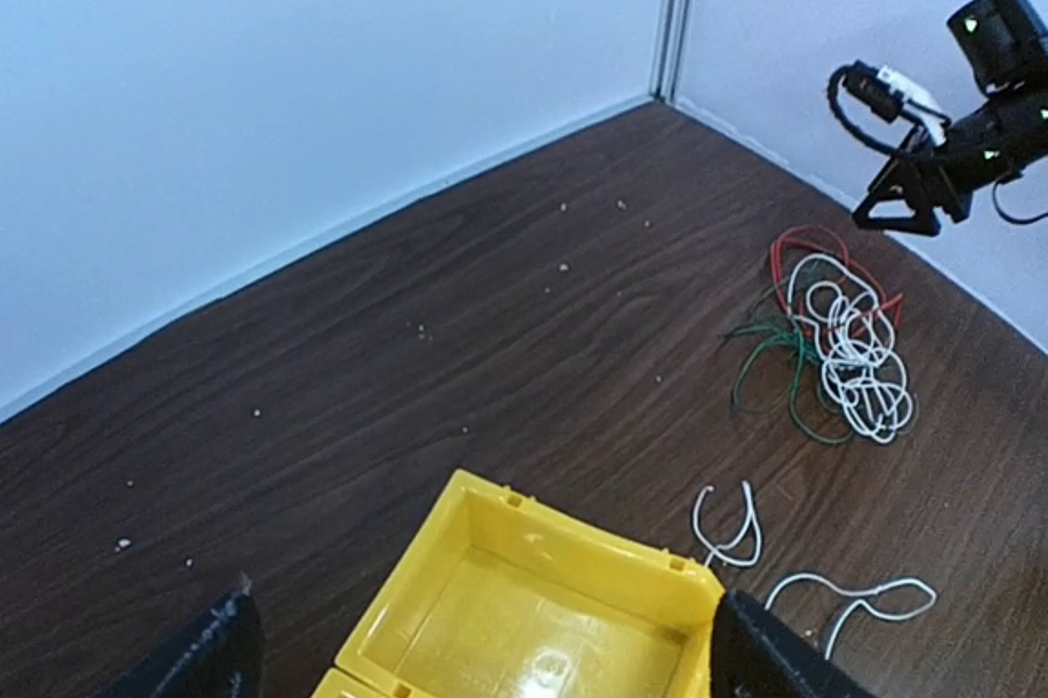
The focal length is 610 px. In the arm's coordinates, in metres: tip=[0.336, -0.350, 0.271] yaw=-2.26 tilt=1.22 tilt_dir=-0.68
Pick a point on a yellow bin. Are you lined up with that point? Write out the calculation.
Yellow bin: at (520, 618)
Going straight down, the gripper lands: below the picture
Offset right in the picture ≈ 0.016 m
Offset up in the picture ≈ 0.079 m
Picture right, in the arm's axes = (cos(yaw), sin(yaw)) = (cos(-2.26), sin(-2.26)) = (-0.636, -0.772)
Picture up, in the arm's axes = (-sin(yaw), cos(yaw)) = (0.772, -0.636)
Move = offset right × picture right + offset up × picture up = 0.016 × (-0.636, -0.772) + 0.079 × (0.772, -0.636) = (0.051, -0.063) m
Goal = tip + move = (0.336, -0.350) + (0.051, -0.063) = (0.387, -0.413) m
Length of the move = √(0.051² + (-0.063)²) = 0.081 m
Lined up (within 0.02 m)? 0.081 ≥ 0.02, so no
